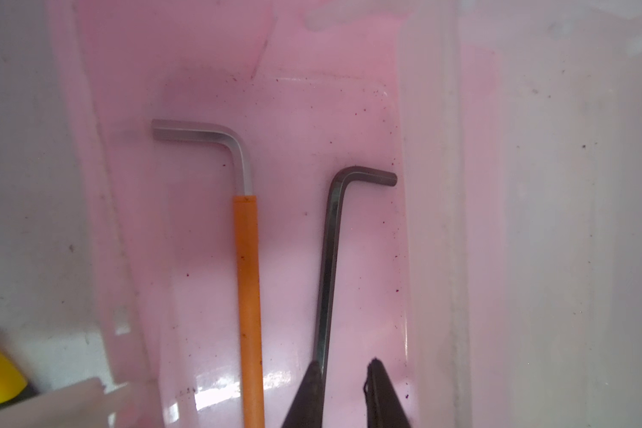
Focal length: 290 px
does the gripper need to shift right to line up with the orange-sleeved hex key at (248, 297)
nope
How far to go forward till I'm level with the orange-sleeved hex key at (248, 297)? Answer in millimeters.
approximately 51 millimeters
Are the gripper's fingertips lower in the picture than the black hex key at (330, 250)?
yep
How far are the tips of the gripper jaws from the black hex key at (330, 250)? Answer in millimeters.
approximately 82 millimeters
